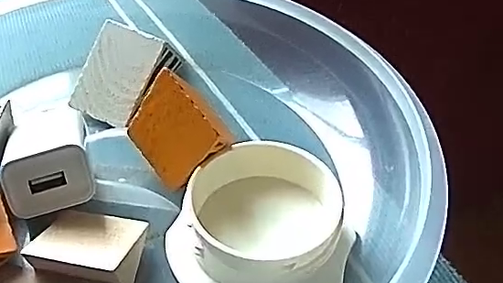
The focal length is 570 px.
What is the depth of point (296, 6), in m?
0.25
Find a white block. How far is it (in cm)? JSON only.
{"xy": [114, 74], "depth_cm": 23.2}
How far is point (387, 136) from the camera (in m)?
0.21
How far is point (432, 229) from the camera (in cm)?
16.3
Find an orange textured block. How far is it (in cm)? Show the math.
Position in the image: (178, 129)
Opposite edges: (143, 98), (202, 161)
Span in pixels = √((202 − 143)² + (161 − 98)²) = 86 px
Actual span ≈ 3.0 cm
Depth = focal length × actual span / span in pixels = 570 × 3.0 / 86 = 19.9 cm
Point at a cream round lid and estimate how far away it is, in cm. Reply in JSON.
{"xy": [270, 230], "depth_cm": 18.6}
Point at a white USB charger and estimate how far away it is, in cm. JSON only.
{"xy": [43, 175], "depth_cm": 17.4}
